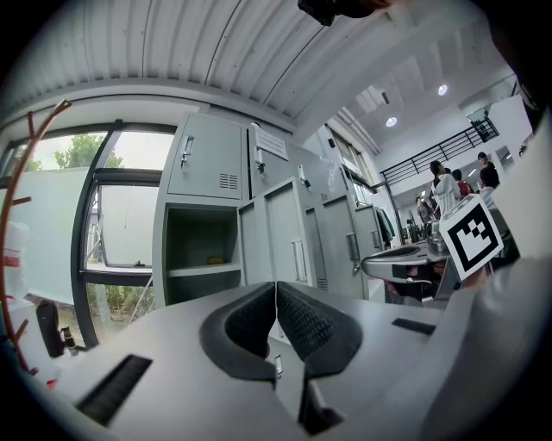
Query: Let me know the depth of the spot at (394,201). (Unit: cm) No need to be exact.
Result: 360
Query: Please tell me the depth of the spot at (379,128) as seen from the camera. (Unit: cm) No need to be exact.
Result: 427
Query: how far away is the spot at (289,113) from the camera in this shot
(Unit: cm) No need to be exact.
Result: 158
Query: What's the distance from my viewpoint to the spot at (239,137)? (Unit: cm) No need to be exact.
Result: 57
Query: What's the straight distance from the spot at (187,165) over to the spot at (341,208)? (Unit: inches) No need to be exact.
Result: 23
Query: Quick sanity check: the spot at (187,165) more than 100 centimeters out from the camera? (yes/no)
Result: No.
